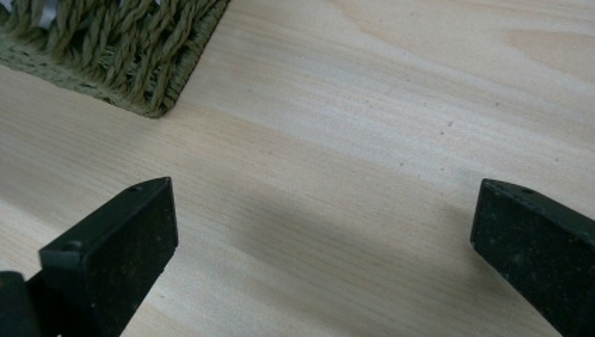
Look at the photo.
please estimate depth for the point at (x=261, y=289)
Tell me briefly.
Along the camera's viewing axis, the point at (x=261, y=289) is 11.0 centimetres out.

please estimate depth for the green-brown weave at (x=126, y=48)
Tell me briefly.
Along the camera's viewing axis, the green-brown weave at (x=126, y=48) is 10.5 centimetres out.

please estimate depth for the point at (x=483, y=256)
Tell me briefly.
Along the camera's viewing axis, the point at (x=483, y=256) is 8.2 centimetres out.

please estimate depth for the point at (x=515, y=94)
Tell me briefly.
Along the camera's viewing axis, the point at (x=515, y=94) is 11.0 centimetres out.

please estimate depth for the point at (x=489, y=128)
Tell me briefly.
Along the camera's viewing axis, the point at (x=489, y=128) is 10.8 centimetres out.

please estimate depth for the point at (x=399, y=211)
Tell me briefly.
Along the camera's viewing axis, the point at (x=399, y=211) is 10.7 centimetres out.

